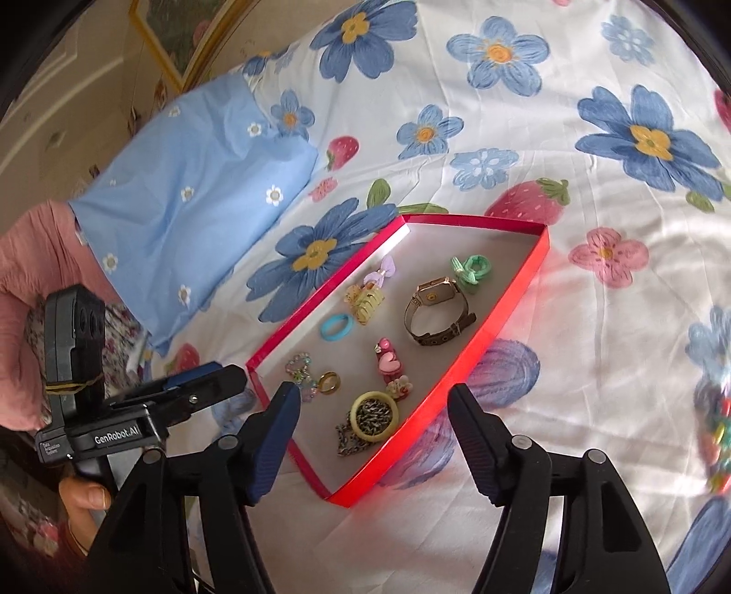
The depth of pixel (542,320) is 7.4 in.
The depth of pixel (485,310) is 8.8 in.
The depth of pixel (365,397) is 8.0 in.
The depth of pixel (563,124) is 12.0 in.
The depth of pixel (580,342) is 6.3 in.
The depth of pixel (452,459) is 5.9 in.
